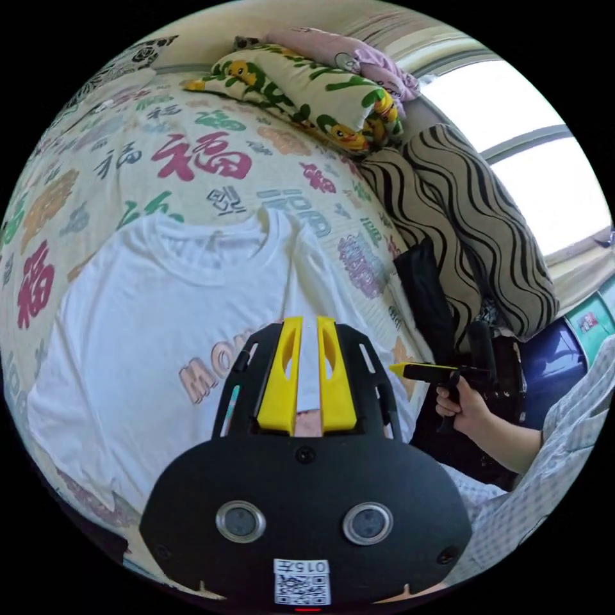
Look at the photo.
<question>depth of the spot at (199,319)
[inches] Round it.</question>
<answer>around 8 inches</answer>
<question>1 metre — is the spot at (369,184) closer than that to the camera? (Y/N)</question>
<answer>Y</answer>
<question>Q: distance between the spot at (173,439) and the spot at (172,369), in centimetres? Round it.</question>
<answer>around 8 centimetres</answer>
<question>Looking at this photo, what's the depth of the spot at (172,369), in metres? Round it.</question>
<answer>around 0.16 metres</answer>
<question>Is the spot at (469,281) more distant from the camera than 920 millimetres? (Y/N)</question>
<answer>N</answer>
